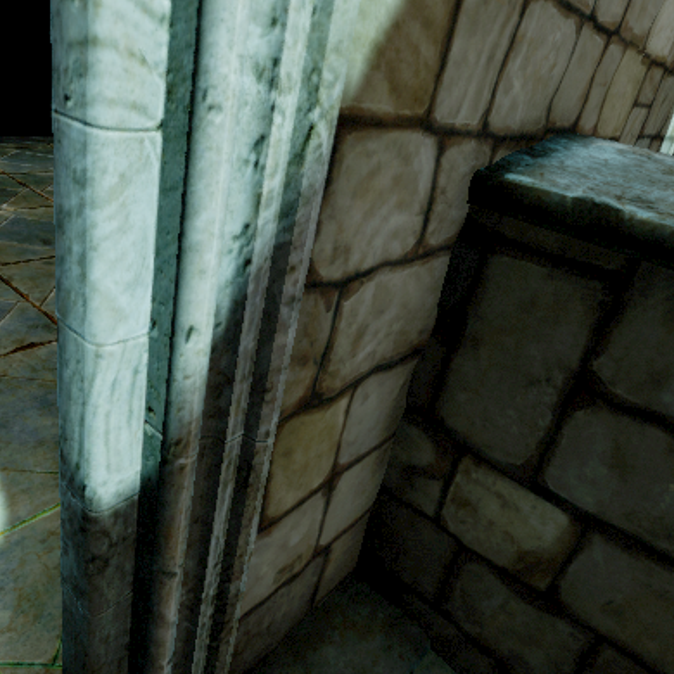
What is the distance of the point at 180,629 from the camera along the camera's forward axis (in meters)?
1.31

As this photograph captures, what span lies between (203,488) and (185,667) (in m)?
0.59

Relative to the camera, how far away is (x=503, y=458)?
1679mm

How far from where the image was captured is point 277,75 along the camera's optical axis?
754mm

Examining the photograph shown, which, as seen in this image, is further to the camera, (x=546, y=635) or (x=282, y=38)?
(x=546, y=635)

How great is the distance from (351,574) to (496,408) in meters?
0.99

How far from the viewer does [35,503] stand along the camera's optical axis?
2201 millimetres

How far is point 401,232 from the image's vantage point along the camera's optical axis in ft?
4.31

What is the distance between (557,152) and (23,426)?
2.53 metres

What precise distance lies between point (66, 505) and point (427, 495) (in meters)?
1.17

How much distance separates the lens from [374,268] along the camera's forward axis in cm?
127

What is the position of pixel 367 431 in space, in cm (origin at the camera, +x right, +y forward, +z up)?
(9, 168, -28)

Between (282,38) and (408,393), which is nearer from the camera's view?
(282,38)

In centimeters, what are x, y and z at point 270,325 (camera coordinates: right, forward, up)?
(-12, 96, 2)

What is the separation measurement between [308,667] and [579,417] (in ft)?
3.87

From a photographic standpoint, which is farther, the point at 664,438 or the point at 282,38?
the point at 664,438

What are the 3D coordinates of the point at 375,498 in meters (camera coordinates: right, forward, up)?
(0.13, 2.03, -0.58)

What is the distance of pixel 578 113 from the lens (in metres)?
1.93

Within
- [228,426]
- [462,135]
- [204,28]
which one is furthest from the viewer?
[462,135]

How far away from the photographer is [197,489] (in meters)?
1.11

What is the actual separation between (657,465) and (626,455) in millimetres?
68

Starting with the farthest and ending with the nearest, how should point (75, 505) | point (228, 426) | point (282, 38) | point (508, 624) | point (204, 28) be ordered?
point (508, 624) > point (75, 505) > point (228, 426) > point (282, 38) > point (204, 28)

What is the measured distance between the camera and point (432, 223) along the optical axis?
1408 millimetres
